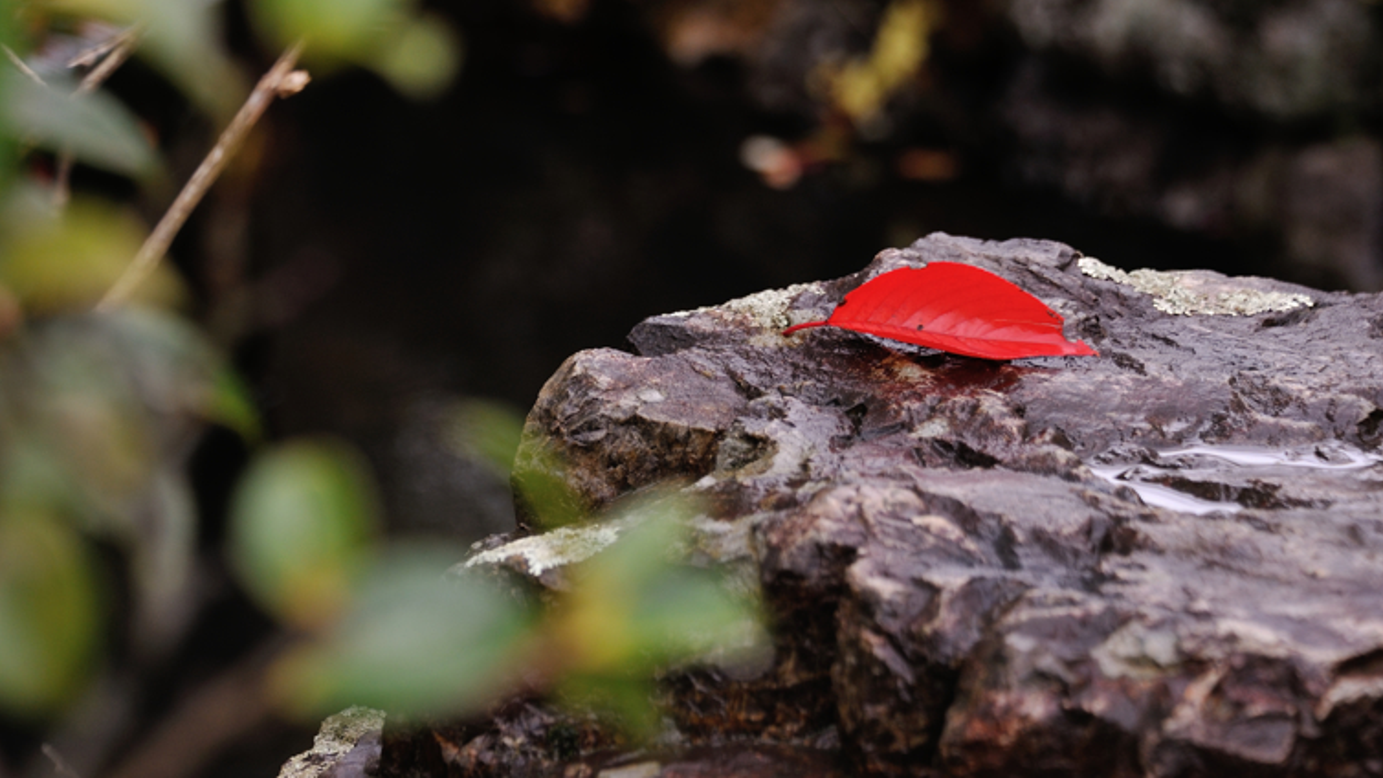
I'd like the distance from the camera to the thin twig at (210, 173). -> 300 millimetres
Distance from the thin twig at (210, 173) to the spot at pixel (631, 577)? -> 139 millimetres
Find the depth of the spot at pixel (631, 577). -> 187 millimetres
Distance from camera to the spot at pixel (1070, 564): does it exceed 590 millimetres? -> no
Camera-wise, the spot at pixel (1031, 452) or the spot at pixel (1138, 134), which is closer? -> the spot at pixel (1031, 452)
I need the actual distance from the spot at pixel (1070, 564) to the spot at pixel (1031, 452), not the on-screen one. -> 39 millimetres
